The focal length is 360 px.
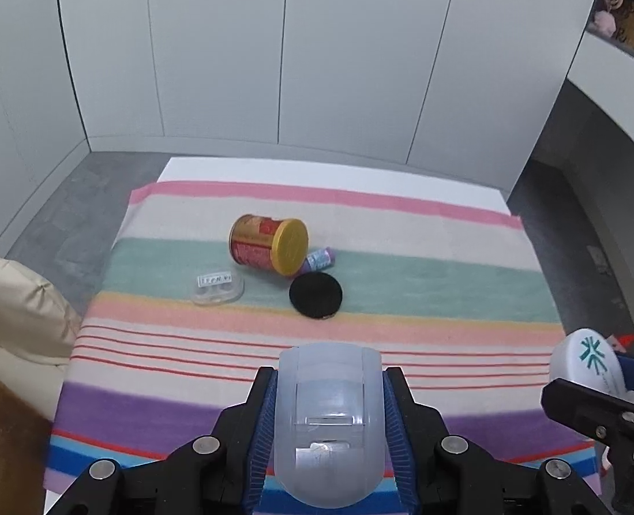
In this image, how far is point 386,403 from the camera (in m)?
0.106

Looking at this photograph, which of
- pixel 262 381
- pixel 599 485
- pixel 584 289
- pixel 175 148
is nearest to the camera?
pixel 262 381

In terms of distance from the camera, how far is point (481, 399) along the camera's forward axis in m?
0.298

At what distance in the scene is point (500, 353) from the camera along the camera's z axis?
13.13 inches

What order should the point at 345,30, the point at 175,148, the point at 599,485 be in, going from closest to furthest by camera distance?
the point at 599,485 → the point at 345,30 → the point at 175,148

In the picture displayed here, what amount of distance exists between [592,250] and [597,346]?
148.6 cm

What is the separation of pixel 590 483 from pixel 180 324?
463mm

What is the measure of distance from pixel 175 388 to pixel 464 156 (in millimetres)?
1190

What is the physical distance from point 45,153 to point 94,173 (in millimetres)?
242

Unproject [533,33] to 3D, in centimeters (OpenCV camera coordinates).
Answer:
(64.0, -69.9, 76.0)

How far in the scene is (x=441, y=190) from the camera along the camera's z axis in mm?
514

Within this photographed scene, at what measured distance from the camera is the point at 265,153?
1.288 meters

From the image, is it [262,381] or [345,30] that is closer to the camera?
[262,381]

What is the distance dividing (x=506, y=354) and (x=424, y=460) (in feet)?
1.068

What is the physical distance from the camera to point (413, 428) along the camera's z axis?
0.079 metres

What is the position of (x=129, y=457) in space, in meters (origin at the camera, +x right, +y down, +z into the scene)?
(-0.162, 0.165, 0.234)

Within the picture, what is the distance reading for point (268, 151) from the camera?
1.281 metres

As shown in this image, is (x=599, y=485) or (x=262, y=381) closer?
(x=262, y=381)

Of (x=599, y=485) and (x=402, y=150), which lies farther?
(x=402, y=150)

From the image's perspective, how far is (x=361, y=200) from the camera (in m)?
0.474

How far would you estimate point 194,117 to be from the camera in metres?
1.194

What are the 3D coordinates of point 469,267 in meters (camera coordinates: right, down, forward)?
(0.190, 0.010, 0.411)

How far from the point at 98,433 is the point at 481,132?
4.153 ft
